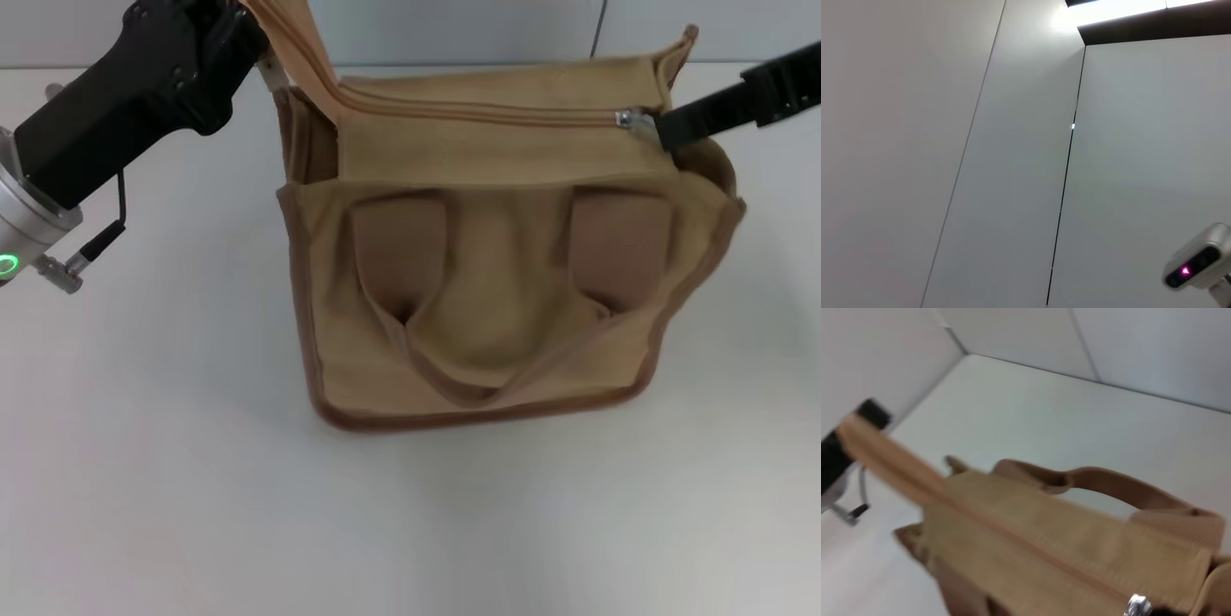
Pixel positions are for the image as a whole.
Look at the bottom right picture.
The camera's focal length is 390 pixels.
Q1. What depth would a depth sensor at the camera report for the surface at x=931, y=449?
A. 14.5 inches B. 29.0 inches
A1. B. 29.0 inches

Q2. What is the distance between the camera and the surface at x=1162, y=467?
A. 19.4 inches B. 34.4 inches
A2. A. 19.4 inches

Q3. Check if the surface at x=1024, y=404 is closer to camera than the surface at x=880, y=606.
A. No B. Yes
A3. A. No

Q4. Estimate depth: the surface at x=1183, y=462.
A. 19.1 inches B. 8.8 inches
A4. A. 19.1 inches

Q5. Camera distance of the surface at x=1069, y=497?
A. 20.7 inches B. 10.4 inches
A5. A. 20.7 inches

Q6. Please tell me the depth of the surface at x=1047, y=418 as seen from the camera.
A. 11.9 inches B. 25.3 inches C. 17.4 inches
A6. B. 25.3 inches

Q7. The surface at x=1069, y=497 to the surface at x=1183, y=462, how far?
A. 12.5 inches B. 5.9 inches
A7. B. 5.9 inches

